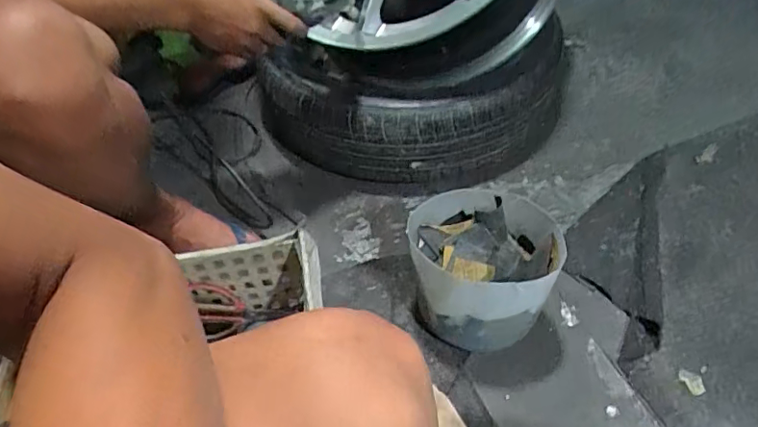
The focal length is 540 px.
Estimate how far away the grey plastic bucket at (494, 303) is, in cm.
65.4
